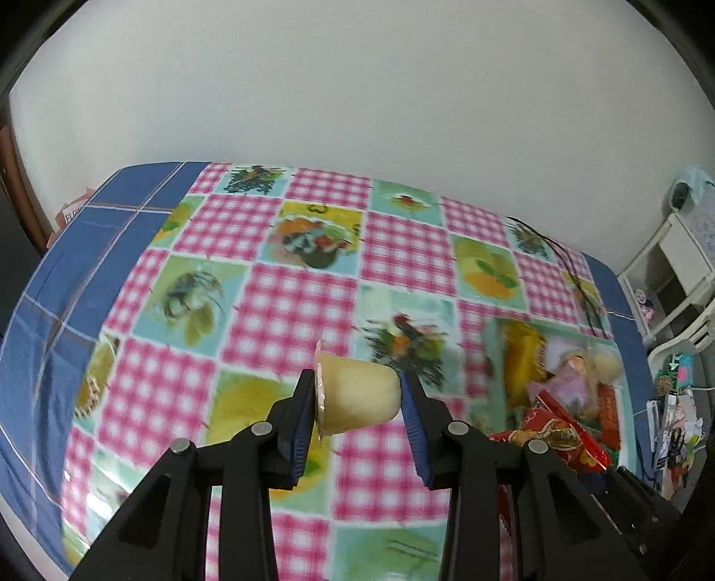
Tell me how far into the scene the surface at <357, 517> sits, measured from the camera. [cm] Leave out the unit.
18.1
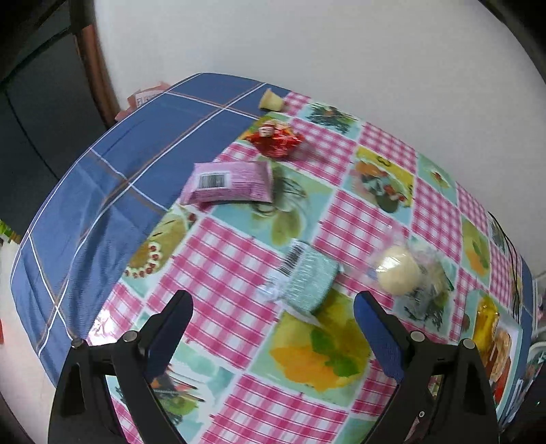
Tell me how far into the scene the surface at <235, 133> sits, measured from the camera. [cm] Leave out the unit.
30.8
